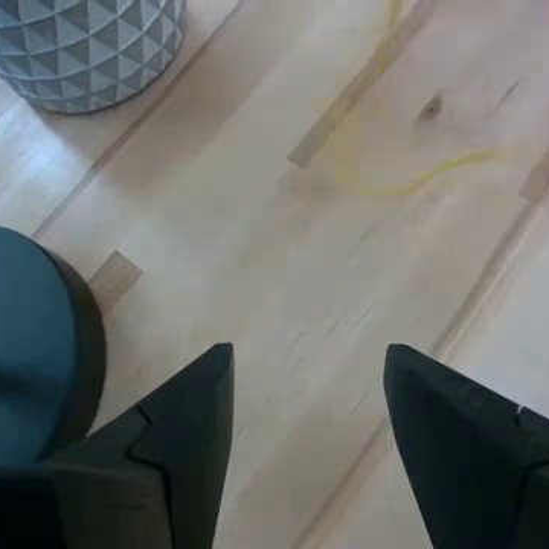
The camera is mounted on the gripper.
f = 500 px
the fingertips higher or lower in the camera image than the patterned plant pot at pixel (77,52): Lower.
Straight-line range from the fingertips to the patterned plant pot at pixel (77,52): 230 mm.
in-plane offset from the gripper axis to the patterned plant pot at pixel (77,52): Left by 110 mm, up by 79 mm.
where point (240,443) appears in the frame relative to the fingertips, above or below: Below.
